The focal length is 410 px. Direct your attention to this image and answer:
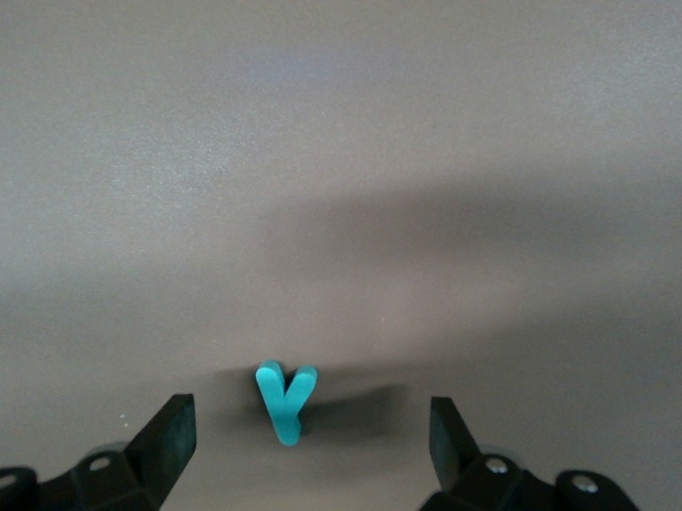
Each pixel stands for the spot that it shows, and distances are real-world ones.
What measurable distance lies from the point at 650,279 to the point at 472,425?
0.290 feet

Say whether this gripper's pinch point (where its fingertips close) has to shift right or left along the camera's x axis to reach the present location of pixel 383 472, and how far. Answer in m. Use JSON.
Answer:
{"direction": "right", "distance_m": 0.028}

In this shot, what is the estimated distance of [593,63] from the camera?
5.62 inches

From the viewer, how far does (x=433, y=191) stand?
0.153 m

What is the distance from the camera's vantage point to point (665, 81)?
142mm

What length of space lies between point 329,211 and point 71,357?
0.416 ft

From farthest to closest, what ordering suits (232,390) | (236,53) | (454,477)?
1. (232,390)
2. (236,53)
3. (454,477)

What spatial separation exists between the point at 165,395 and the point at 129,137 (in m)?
0.106

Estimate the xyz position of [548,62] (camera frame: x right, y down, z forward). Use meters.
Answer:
(0.072, -0.069, 0.144)

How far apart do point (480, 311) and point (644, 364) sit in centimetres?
6.8

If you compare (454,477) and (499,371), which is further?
(499,371)

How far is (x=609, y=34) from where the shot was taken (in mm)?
141

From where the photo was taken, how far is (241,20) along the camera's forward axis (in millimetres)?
148

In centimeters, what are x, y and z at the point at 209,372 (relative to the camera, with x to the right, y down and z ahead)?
(-5.6, 4.8, 17.1)

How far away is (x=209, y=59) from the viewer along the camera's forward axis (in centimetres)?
15.1

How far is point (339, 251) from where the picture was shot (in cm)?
15.9

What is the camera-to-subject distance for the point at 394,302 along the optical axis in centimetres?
16.1

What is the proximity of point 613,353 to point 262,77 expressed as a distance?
17.1cm

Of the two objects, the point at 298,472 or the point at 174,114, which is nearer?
the point at 174,114

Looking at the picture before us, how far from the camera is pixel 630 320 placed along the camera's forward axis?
15.7 cm

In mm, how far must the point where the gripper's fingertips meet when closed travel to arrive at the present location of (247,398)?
31

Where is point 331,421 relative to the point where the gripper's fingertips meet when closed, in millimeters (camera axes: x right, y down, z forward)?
(6, 9, 8)

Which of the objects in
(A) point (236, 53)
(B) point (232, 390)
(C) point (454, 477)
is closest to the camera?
(C) point (454, 477)

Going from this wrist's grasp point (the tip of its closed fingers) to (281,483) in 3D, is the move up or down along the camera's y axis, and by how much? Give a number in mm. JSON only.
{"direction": "down", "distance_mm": 39}

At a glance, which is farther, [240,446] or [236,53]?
[240,446]

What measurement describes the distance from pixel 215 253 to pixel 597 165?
0.481 feet

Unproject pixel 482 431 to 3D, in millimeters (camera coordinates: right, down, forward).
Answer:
(57, 72, 168)
